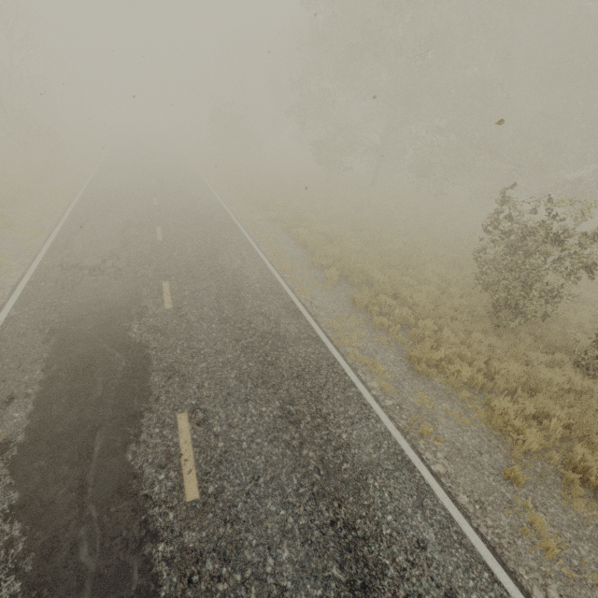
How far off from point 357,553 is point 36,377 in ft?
20.7

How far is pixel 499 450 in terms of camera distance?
5.77 metres

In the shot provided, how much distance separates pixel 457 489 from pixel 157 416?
5261mm

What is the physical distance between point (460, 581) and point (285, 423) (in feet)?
10.2

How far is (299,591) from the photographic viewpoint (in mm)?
3518

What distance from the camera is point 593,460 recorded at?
5398mm

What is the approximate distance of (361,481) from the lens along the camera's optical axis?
15.5 ft

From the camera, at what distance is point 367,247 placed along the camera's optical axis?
14.7 metres

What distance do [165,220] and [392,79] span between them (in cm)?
1928

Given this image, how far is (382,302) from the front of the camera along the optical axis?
938 cm

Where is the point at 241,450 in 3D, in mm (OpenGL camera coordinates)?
(-939, -2482, -4887)

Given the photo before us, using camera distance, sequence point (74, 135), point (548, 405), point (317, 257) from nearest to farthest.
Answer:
point (548, 405), point (317, 257), point (74, 135)

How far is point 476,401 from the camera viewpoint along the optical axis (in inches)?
268

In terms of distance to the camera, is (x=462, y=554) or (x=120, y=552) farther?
(x=462, y=554)

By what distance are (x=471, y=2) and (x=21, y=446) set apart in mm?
31445

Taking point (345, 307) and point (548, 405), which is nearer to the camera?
point (548, 405)

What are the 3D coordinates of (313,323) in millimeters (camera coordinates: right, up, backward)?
(405, -692, -8359)

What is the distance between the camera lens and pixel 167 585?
343 centimetres

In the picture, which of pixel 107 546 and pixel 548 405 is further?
pixel 548 405

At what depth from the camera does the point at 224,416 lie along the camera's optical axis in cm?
539

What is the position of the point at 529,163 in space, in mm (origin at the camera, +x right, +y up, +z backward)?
(16851, 9878, -21875)

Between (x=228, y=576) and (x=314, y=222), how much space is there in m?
14.1

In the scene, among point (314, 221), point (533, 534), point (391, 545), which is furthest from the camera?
point (314, 221)
